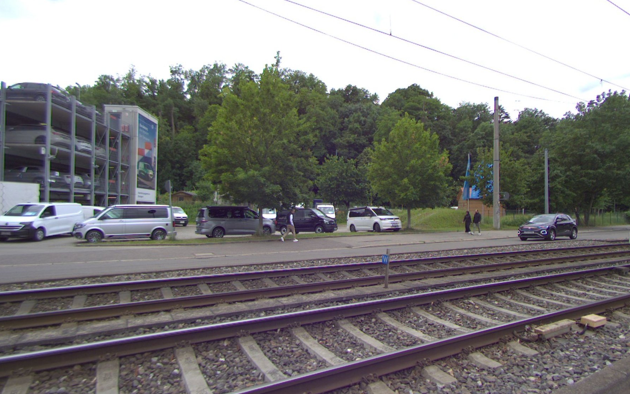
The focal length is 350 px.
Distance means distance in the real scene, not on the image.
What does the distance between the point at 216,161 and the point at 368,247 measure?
9122mm

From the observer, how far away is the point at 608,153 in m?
36.1

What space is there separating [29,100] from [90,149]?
5373 millimetres

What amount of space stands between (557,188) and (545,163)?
2.81 meters

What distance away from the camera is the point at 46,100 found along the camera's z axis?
23613 millimetres

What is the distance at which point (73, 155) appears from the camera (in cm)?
2855

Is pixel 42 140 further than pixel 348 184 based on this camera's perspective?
No

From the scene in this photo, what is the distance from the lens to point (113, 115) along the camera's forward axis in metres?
32.0

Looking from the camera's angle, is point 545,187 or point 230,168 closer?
point 230,168

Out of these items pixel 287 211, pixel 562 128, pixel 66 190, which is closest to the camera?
pixel 287 211

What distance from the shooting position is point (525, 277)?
6852 millimetres

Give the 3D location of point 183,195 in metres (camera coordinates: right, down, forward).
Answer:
(-17.91, -0.13, 48.09)

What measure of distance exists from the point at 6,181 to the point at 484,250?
25.1m

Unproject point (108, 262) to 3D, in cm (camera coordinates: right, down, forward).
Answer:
(-620, 189, 1063)

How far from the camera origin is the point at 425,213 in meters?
33.9

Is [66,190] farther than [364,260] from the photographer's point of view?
Yes

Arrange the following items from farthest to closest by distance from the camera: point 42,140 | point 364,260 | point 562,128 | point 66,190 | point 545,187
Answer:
point 562,128
point 545,187
point 66,190
point 42,140
point 364,260

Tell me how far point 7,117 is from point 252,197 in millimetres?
22469

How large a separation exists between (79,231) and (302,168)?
11.7 metres

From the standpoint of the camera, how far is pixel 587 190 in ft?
125

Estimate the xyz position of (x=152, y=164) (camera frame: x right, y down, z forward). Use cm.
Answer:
(-1793, -343, 3913)

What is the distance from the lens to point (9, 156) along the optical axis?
89.3 feet

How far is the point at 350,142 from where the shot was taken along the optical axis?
75223 millimetres
